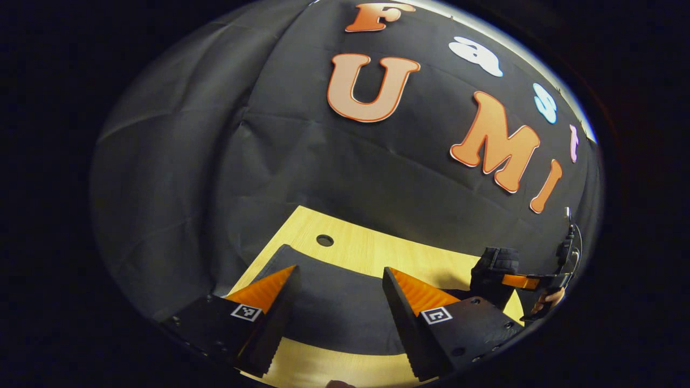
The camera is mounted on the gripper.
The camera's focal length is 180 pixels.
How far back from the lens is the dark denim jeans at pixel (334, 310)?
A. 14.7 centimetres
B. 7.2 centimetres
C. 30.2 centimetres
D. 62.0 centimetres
C

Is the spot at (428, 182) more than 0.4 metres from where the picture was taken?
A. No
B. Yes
B

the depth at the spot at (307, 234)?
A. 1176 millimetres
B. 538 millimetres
B

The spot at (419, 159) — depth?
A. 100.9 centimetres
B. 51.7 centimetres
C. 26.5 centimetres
B

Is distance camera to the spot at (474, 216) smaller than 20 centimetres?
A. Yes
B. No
B

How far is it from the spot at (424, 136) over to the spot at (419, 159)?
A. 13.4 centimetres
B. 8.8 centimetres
B

